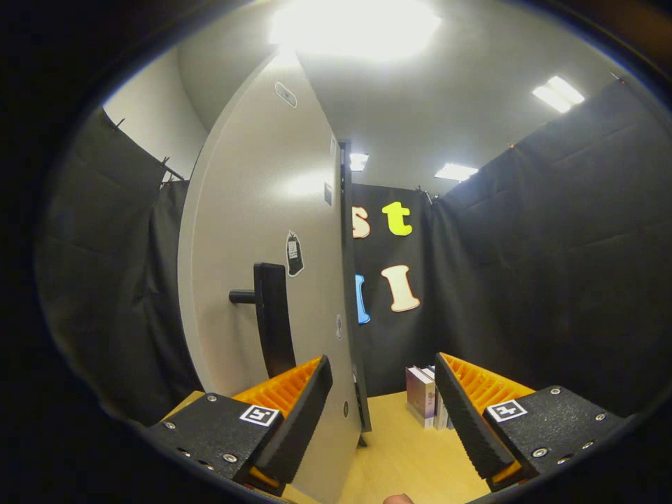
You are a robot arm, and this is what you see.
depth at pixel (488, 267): 81.7 centimeters
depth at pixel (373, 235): 115.8 centimeters
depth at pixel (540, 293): 52.5 centimeters
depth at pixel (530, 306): 56.3 centimeters
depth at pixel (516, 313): 63.0 centimeters
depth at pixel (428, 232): 122.0 centimeters
